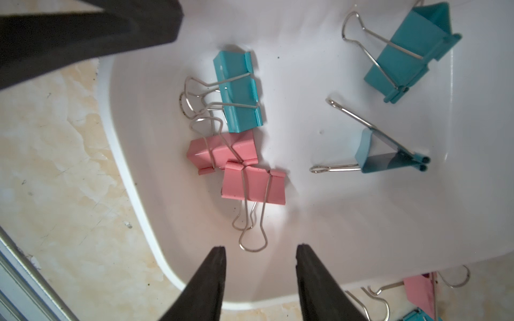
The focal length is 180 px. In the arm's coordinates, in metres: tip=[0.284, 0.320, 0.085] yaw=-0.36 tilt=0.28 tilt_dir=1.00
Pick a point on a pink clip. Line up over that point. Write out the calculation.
Pink clip: pixel (256, 175)
Where the gripper would land: (254, 201)
Offset right in the image ≈ 0.000 m
Offset up in the image ≈ 0.028 m
Image right, in the arm's axes = (cos(yaw), sin(yaw)) = (cos(-0.36), sin(-0.36)) = (0.936, -0.352)
Image up, in the arm's axes = (-sin(yaw), cos(yaw)) = (0.352, 0.936)
Move = offset right × image right + offset up × image up = 0.000 × (0.936, -0.352) + 0.028 × (0.352, 0.936) = (0.010, 0.026) m
Goal = tip + move = (0.284, 0.320) + (0.010, 0.026) = (0.294, 0.346) m
Distance to move = √(0.010² + 0.026²) = 0.028 m
Lined up before the move (within 0.02 m)? 0.028 ≥ 0.02, so no
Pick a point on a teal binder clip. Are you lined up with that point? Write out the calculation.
Teal binder clip: pixel (423, 39)
Where the gripper would land: (254, 201)
Offset right in the image ≈ 0.092 m
Offset up in the image ≈ 0.110 m
Image right, in the arm's axes = (cos(yaw), sin(yaw)) = (cos(-0.36), sin(-0.36)) = (0.936, -0.352)
Image up, in the arm's axes = (-sin(yaw), cos(yaw)) = (0.352, 0.936)
Move = offset right × image right + offset up × image up = 0.092 × (0.936, -0.352) + 0.110 × (0.352, 0.936) = (0.125, 0.071) m
Goal = tip + move = (0.284, 0.320) + (0.125, 0.071) = (0.409, 0.391) m
Distance to move = √(0.125² + 0.071²) = 0.144 m
Lined up (within 0.02 m)? 0.144 ≥ 0.02, so no
